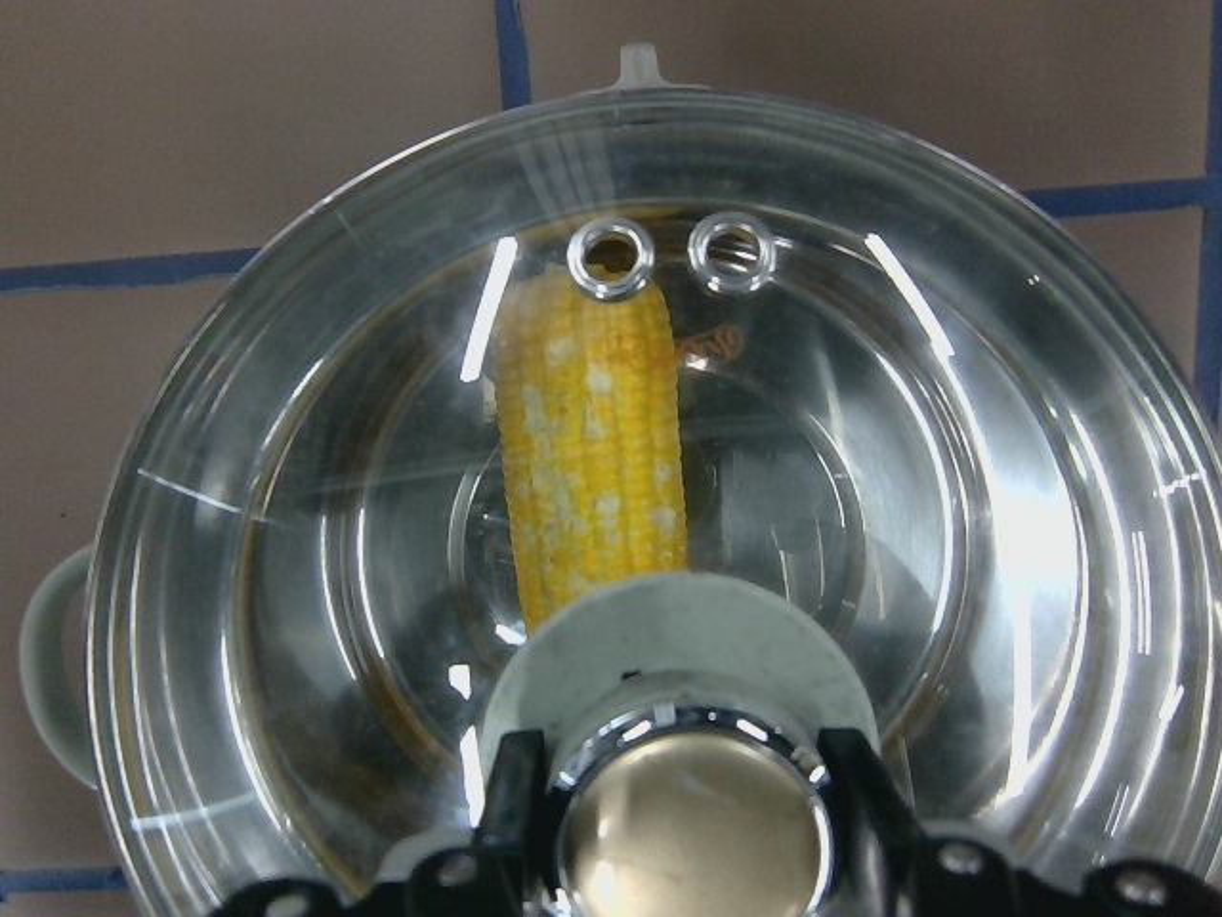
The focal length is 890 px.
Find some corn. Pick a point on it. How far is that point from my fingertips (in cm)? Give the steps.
Where the fingertips would meet: at (680, 778), depth ≈ 16.0 cm
Corn: at (587, 411), depth ≈ 22.0 cm
Ahead = object depth - fingertip depth = 22.0 - 16.0 = 6.0 cm
Right of the fingertips ≈ -1.9 cm
Down from the fingertips ≈ -6.9 cm
Distance = sqrt(ahead^2 + right^2 + down^2) = sqrt(6.0^2 + (-1.9)^2 + (-6.9)^2) = 9.3 cm
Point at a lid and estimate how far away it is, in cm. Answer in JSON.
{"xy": [948, 449], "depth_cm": 24.9}
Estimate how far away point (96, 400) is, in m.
0.325
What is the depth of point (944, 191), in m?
0.186
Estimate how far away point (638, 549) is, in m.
0.229
